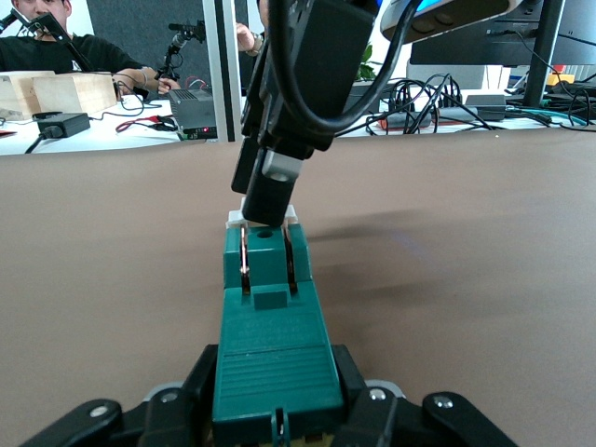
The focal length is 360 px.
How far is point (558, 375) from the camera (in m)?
0.156
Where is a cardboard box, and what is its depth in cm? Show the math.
Position in the image: (69, 92)
Edge pixels: (35, 93), (115, 93)
Apparent size = 115 − 35 = 80 px
Physical size ≈ 20.4 cm
Distance = focal length × physical size / apparent size = 360 × 20.4 / 80 = 91.8 cm
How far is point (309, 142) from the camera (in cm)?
15.7
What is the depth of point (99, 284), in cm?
22.3
